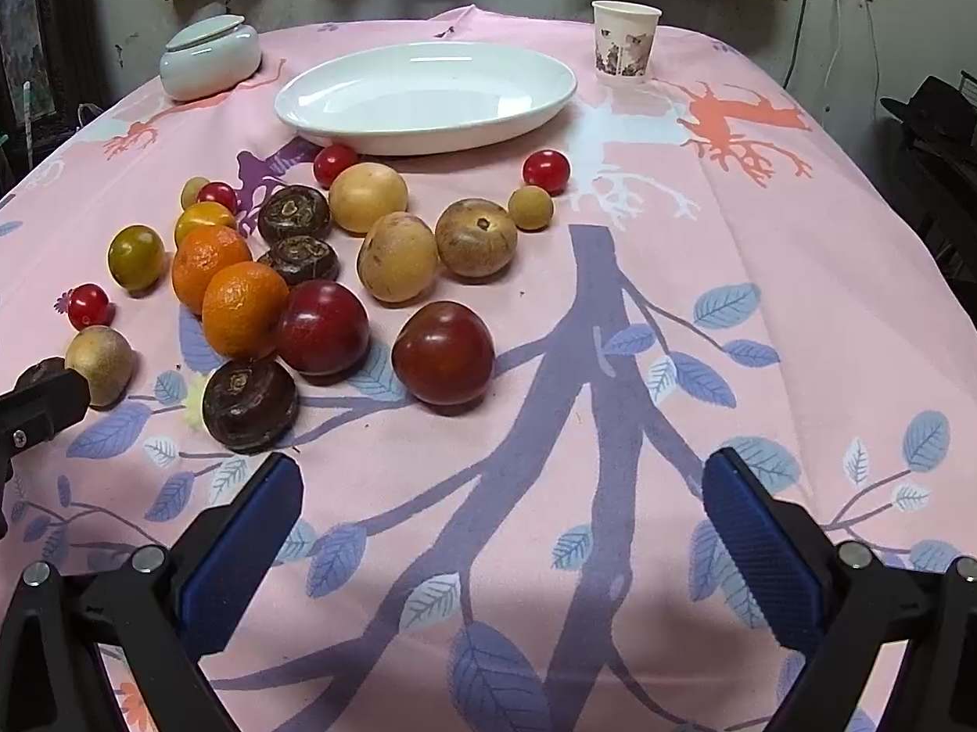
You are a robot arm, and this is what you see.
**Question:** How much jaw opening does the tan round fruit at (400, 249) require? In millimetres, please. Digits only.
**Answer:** 38

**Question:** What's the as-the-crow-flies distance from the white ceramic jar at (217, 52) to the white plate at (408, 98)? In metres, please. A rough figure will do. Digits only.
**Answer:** 0.27

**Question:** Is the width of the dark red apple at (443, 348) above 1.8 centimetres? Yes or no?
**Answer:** Yes

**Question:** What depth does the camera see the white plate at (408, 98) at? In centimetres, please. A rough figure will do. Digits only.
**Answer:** 40

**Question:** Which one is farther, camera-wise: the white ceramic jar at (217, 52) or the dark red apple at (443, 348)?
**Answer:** white ceramic jar

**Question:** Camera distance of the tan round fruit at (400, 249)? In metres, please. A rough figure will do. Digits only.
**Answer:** 0.21

